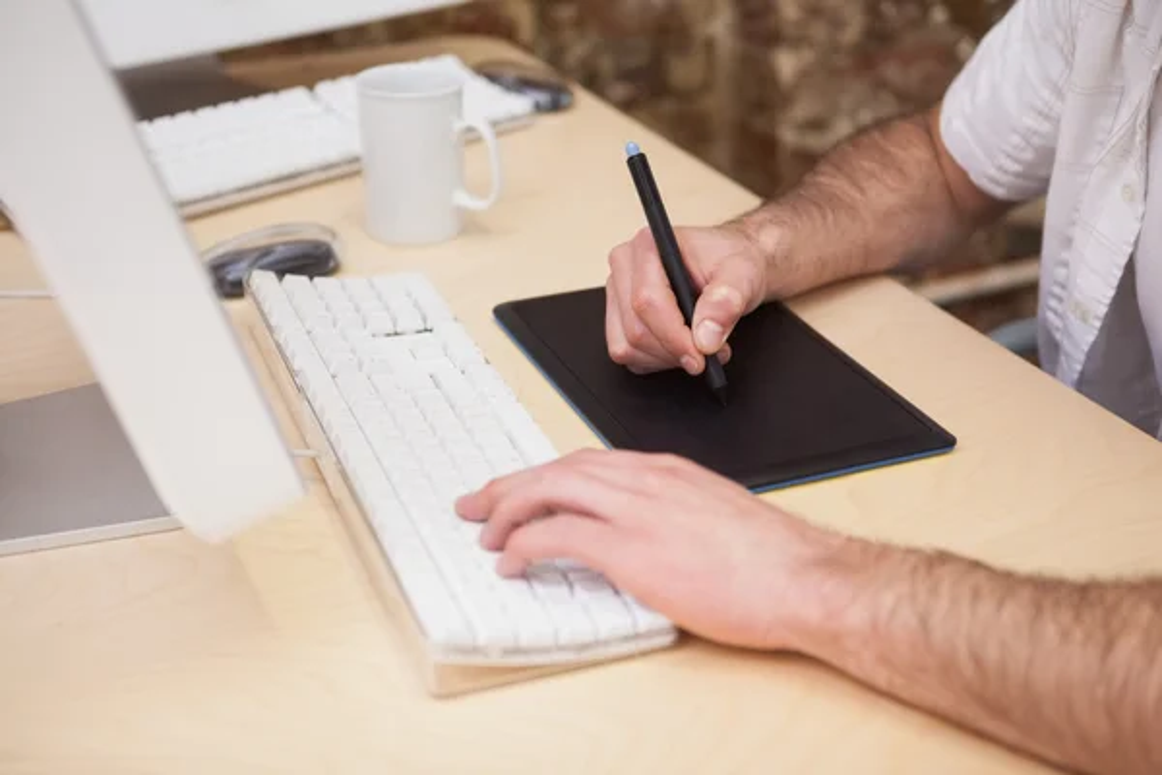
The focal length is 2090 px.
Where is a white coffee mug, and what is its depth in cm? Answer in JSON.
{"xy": [417, 154], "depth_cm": 127.9}
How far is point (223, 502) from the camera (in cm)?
86.6
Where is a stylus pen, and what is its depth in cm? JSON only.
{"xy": [671, 254], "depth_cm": 113.5}
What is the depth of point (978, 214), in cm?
139.6
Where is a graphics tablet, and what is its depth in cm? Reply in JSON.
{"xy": [762, 409], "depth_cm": 108.2}
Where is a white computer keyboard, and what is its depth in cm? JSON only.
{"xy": [434, 458], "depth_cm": 101.3}
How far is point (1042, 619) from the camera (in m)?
0.898
